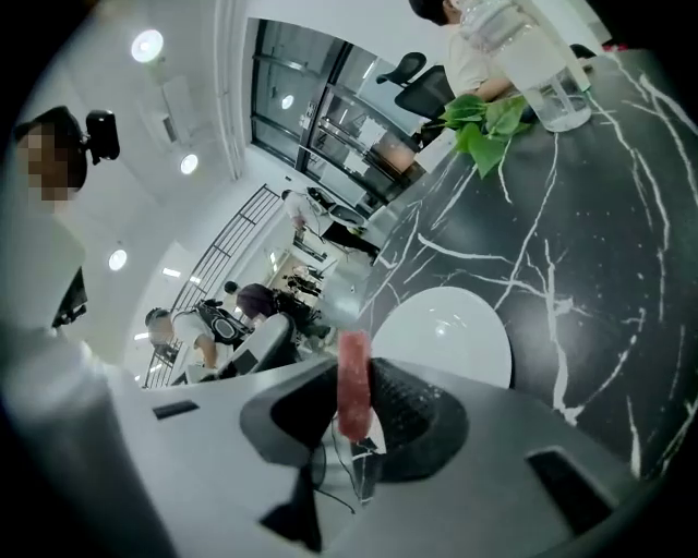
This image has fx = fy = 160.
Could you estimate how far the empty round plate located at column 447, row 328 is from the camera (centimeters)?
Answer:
It's 12.9 cm away.
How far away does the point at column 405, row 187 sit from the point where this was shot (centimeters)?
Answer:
The camera is 346.1 cm from the point at column 405, row 187.
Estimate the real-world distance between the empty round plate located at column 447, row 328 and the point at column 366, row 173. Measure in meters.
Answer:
Approximately 4.264 m.
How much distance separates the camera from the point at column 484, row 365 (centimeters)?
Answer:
Its depth is about 8.5 cm.
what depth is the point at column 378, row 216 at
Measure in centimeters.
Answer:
The camera is 417.3 cm from the point at column 378, row 216.
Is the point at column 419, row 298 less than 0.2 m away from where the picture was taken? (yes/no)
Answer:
Yes.
